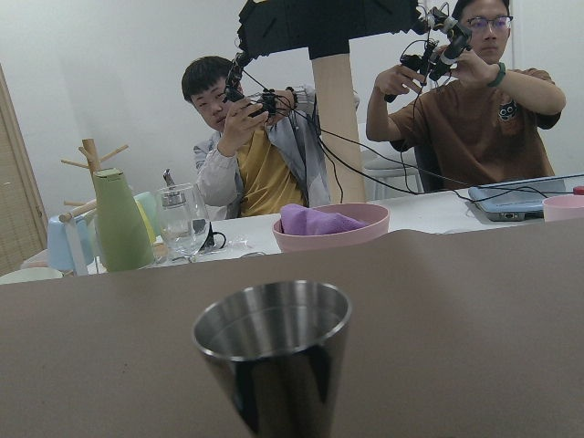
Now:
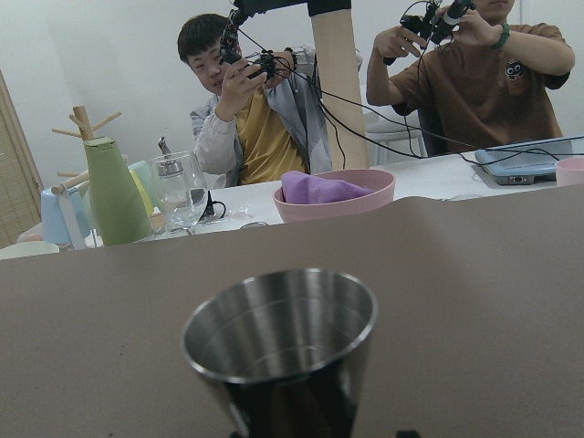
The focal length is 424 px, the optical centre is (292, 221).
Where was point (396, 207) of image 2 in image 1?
[388, 239]
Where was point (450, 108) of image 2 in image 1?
[445, 146]
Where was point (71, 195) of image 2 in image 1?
[77, 223]
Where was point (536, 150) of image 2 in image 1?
[526, 188]
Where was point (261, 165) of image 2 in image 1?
[261, 198]
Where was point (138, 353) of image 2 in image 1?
[140, 371]
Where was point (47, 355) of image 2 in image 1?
[53, 372]
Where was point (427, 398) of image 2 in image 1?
[410, 412]
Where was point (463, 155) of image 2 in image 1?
[457, 192]
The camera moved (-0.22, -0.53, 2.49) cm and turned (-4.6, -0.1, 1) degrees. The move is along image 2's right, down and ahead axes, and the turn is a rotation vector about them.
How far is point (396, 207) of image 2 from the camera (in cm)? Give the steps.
In image 1: (388, 239)
Lens distortion: small
Without the rotation = (388, 239) rotated by (4.6, 0.1, -1) degrees = (389, 203)
Disparity in x = 389 - 396 = -7 px, too small to triangulate
Depth by eye ≈ 50.1 cm
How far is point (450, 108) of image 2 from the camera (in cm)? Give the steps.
In image 1: (445, 146)
Lens distortion: small
Without the rotation = (445, 146) rotated by (4.6, 0.1, -1) degrees = (447, 108)
Disparity in x = 447 - 450 = -3 px, too small to triangulate
Depth by eye ≈ 145.8 cm
